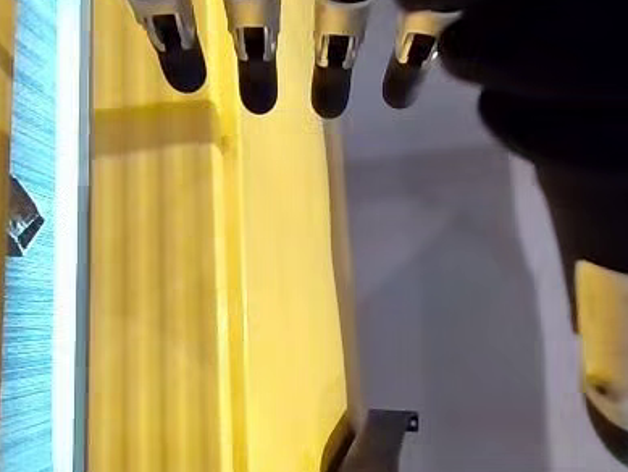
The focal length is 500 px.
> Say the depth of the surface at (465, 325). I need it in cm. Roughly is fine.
Roughly 85 centimetres from the viewpoint.
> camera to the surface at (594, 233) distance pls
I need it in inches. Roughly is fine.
It's 3 inches away.
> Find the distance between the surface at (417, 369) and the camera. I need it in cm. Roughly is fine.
About 85 centimetres from the camera.
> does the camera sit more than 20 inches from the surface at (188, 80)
no
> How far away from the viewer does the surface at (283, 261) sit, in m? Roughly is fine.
It's about 0.29 metres away.
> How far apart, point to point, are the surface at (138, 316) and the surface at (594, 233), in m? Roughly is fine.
Just about 0.19 metres.
